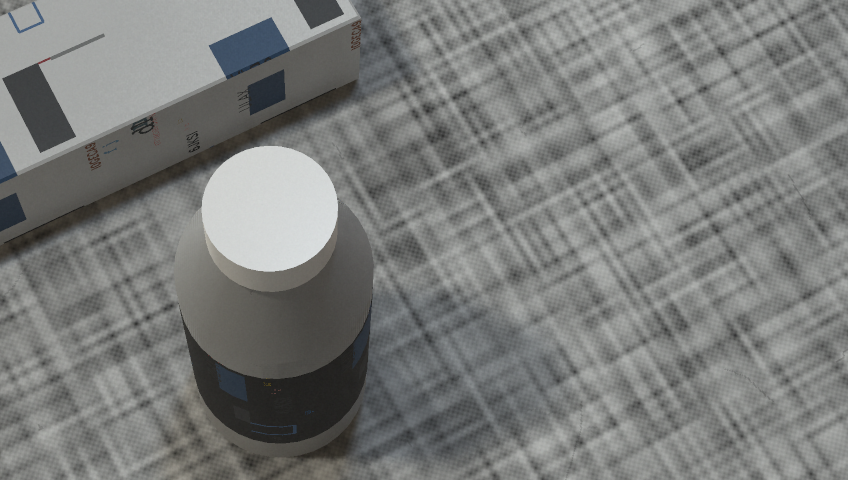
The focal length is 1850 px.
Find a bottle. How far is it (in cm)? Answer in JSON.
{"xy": [276, 303], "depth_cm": 41.9}
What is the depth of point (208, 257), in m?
0.421
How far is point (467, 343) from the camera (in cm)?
52.8
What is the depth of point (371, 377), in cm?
52.3
